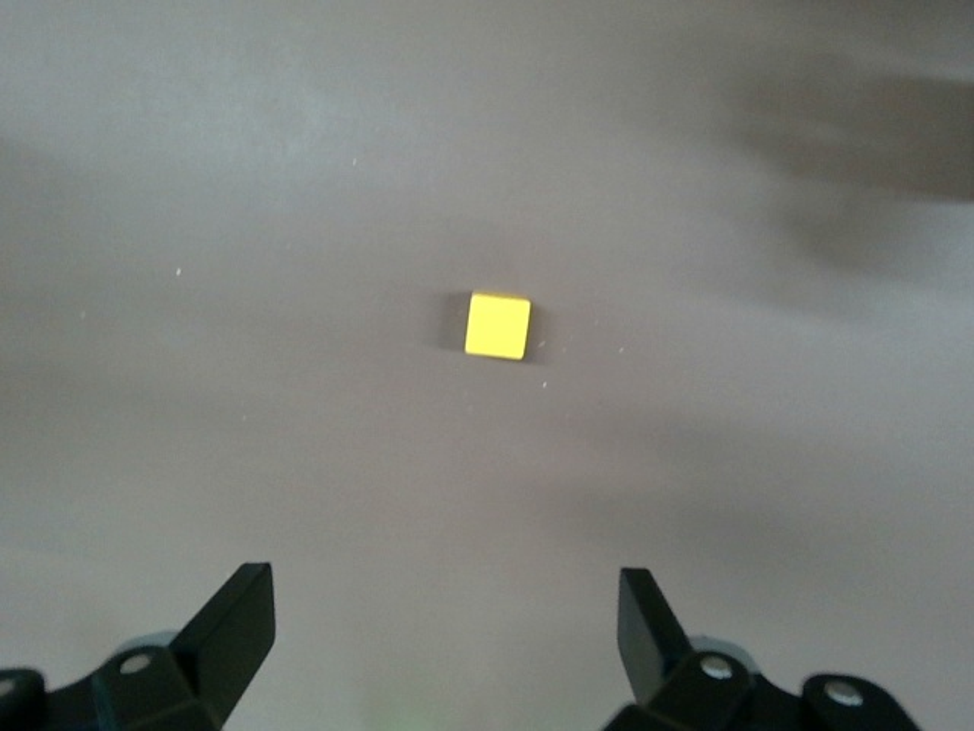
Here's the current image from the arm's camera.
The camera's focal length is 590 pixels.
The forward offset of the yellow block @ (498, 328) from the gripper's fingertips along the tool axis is 34.7 centimeters.
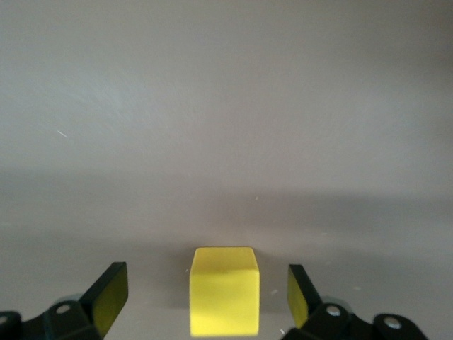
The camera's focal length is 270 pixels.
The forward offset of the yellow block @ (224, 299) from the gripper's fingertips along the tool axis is 2.9 centimeters.
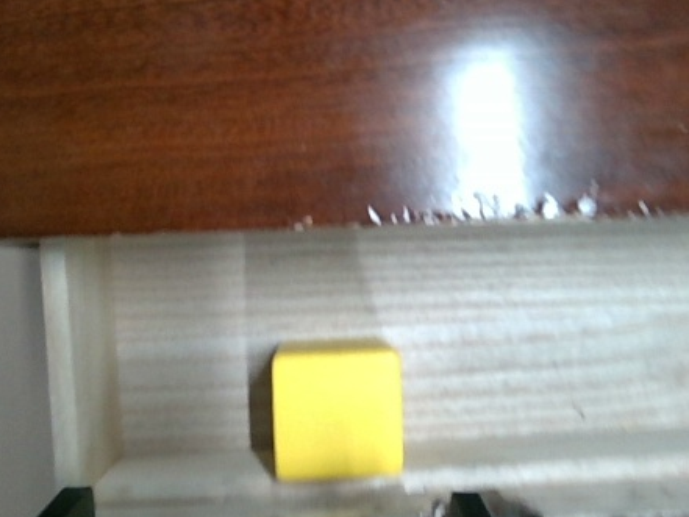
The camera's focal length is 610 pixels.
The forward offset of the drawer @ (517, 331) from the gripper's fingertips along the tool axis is 11.8 centimeters.
